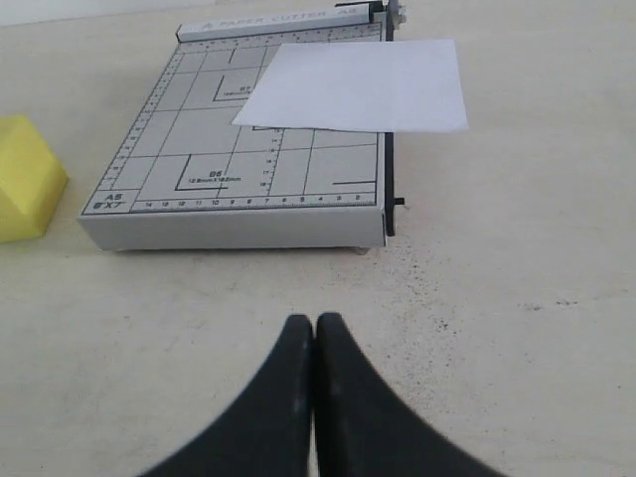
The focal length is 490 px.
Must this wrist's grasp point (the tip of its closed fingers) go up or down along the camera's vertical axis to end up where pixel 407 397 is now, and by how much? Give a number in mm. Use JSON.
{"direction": "down", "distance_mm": 49}

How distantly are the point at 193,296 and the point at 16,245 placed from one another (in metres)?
0.147

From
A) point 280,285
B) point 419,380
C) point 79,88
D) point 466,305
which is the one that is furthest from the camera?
point 79,88

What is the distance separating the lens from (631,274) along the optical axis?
243 millimetres

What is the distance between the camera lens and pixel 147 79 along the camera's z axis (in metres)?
0.467

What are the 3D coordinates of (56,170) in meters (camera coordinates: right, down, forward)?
(-0.189, -0.034, 0.359)

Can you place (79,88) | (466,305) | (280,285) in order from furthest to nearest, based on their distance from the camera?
(79,88)
(280,285)
(466,305)

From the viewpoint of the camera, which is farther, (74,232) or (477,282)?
(74,232)

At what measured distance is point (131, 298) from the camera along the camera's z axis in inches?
11.30

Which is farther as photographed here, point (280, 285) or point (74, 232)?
point (74, 232)

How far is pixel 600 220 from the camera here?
0.268 m

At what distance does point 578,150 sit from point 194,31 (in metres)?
0.309

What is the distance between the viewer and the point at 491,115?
34.4 cm

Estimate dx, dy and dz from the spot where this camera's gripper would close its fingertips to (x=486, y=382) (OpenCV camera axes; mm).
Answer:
(76, 42, 99)

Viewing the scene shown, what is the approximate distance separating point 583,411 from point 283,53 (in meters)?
0.303

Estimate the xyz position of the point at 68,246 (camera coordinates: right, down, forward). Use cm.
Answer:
(-16.4, 2.0, 32.7)

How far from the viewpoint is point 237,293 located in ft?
0.907

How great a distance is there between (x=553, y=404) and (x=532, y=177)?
0.140m

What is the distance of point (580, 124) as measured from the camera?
32.2 cm

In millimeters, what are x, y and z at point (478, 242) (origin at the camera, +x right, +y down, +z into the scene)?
(90, 14, 272)

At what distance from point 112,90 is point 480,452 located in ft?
1.392

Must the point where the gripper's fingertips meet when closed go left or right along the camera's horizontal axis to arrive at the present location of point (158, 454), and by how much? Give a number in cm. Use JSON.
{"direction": "left", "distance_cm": 7.0}

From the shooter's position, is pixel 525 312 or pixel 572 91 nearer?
pixel 525 312

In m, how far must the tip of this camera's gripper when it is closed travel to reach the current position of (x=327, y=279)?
0.152

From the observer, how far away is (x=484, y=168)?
310 mm

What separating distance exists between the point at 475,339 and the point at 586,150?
0.153 m

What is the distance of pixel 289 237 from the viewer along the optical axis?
27.6 centimetres
